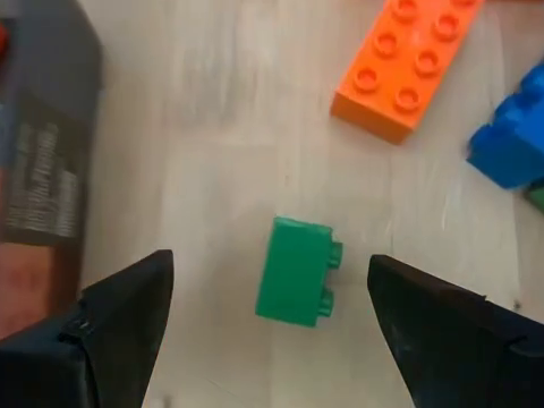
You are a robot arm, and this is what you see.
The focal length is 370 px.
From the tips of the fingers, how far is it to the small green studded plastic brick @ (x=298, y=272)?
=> roughly 0.010 meters
